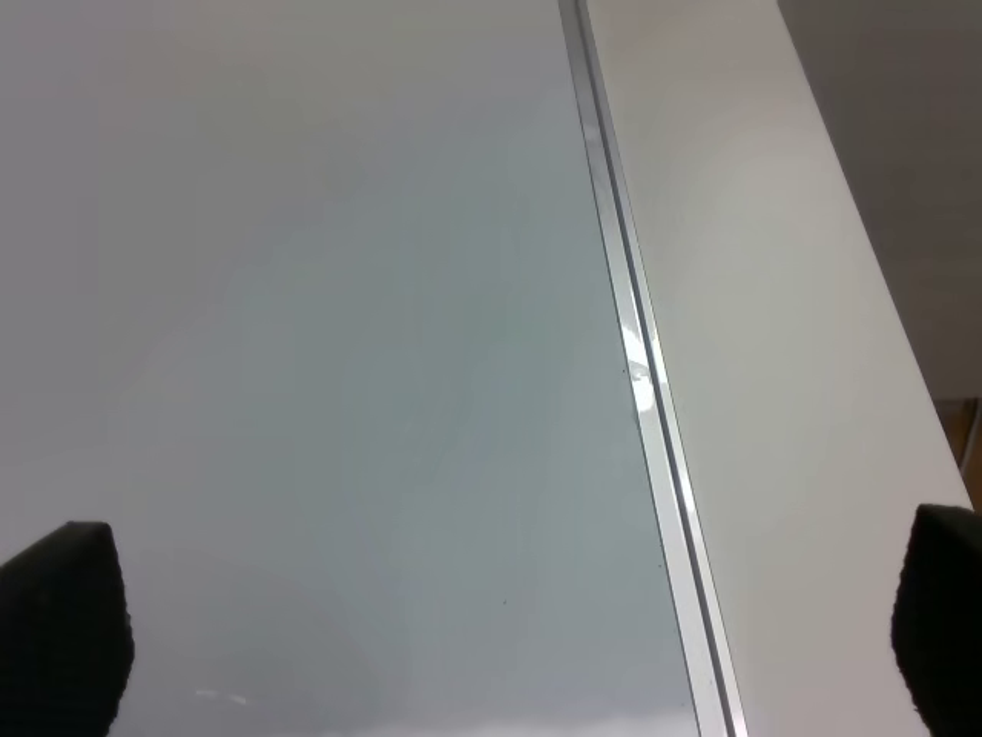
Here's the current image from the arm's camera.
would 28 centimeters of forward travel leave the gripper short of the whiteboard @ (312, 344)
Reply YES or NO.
YES
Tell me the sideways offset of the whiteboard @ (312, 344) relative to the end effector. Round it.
9 centimeters left
